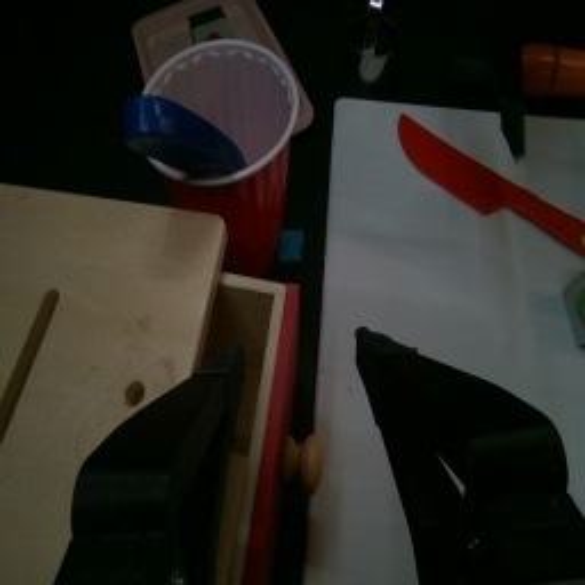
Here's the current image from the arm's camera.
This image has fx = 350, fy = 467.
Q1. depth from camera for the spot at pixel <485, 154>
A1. I'd estimate 0.296 metres.

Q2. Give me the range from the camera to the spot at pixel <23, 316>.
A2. Close to 0.147 metres.

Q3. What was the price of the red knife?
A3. The photo cannot tell.

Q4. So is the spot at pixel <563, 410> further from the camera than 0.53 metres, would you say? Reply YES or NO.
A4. NO

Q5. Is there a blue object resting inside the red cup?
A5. Yes, a blue object is resting inside the red cup.

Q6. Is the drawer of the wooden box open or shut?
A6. The drawer is partly open.

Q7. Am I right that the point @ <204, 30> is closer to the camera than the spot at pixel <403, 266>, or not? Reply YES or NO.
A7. NO

